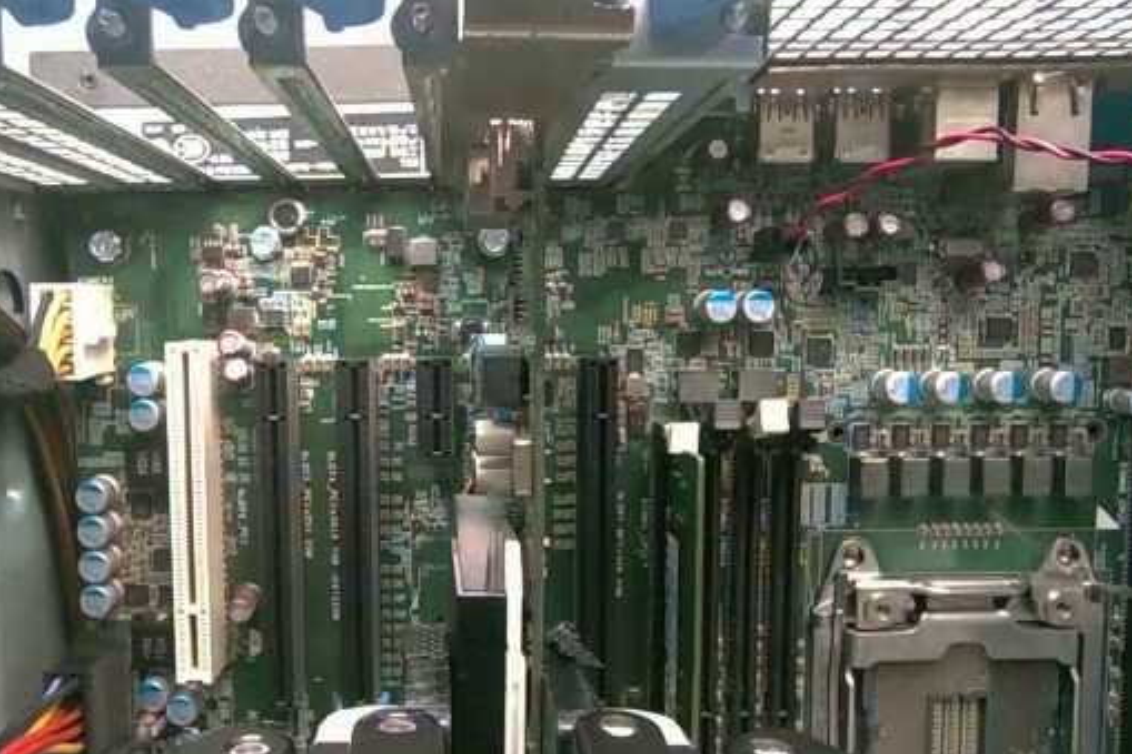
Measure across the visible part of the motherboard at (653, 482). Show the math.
Physical size ≈ 27.3 cm
Edge pixels: (83, 469), (1131, 494)
Size in pixels = √((1131 − 83)² + (494 − 469)²) = 1048 px
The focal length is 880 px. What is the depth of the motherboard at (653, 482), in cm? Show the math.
Depth = focal length × physical size / size in pixels = 880 × 27.3 / 1048 = 22.9 cm
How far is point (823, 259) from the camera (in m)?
0.221
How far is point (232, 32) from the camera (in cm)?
11.5
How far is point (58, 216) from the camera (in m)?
0.223
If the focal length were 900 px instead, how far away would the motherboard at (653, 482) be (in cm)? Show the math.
Depth = focal length × physical size / size in pixels = 900 × 27.3 / 1048 = 23.4 cm
